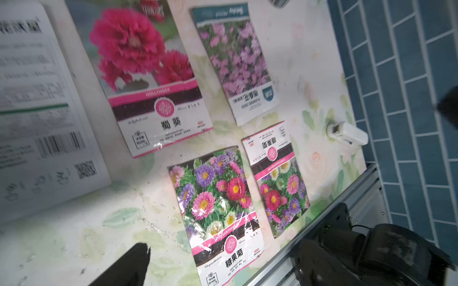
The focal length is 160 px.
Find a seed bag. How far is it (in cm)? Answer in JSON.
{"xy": [268, 146], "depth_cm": 28.6}
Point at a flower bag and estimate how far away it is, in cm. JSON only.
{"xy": [223, 23], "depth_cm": 25.3}
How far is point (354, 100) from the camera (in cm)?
47.9
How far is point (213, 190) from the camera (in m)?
0.23
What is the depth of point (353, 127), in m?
0.36
